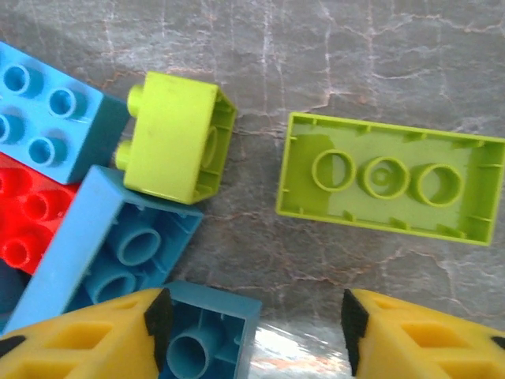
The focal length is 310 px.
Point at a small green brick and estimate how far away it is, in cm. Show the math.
Location: (173, 138)
Opposite edges: (162, 197), (187, 79)
Size in the image = sqrt((187 - 162)^2 + (197 - 79)^2) = 121 px
Actual size ≈ 3.1 cm
Distance from the camera = focal length * actual size / size in the image = 310 * 3.1 / 121 = 7.9 cm
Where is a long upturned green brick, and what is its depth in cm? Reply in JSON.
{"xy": [390, 178], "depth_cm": 9.7}
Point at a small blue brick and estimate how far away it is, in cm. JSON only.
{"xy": [203, 332], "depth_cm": 9.7}
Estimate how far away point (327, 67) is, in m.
0.105
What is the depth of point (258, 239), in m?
0.111
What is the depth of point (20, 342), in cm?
6.1
